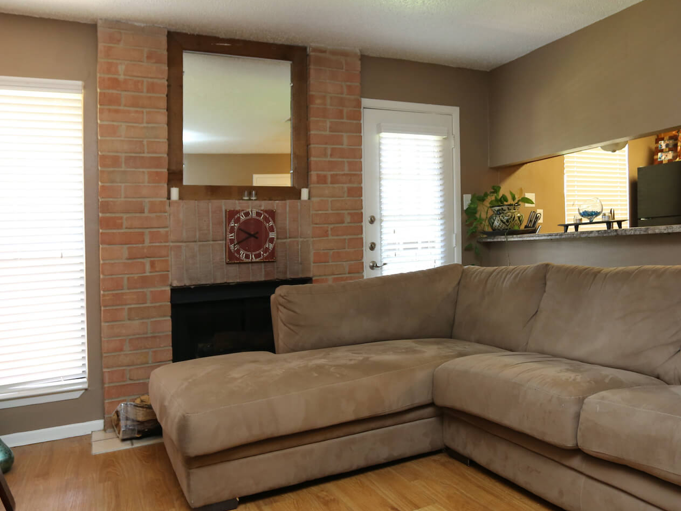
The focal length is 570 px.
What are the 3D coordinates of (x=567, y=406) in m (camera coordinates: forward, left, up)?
(1.97, -0.80, -0.53)

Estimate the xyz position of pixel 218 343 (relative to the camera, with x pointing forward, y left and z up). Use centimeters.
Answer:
(391, 82, -60)

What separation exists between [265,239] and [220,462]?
6.35 ft

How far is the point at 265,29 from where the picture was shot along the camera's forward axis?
3837 millimetres

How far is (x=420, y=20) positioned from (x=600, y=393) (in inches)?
106

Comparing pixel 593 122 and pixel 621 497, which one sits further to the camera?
pixel 593 122

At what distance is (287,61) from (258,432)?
2757 mm

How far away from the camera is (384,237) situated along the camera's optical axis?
14.8 ft

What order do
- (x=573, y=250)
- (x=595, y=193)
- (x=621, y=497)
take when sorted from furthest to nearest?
1. (x=595, y=193)
2. (x=573, y=250)
3. (x=621, y=497)

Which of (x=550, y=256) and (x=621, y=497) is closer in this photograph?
(x=621, y=497)

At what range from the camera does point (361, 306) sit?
10.6 ft

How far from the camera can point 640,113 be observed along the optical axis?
3.49m

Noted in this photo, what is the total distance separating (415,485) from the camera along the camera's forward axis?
8.00ft

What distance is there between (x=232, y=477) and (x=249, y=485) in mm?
82

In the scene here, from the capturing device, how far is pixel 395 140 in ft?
15.0

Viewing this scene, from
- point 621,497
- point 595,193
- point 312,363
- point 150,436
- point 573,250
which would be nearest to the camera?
point 621,497

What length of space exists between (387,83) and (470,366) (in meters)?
2.71

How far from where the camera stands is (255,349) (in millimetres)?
3994

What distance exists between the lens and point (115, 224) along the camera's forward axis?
11.9 feet

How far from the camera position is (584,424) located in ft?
6.25

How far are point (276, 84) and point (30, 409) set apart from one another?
260 centimetres

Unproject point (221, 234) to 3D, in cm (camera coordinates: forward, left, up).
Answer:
(389, 79, 14)

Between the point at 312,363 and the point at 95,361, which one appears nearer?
the point at 312,363
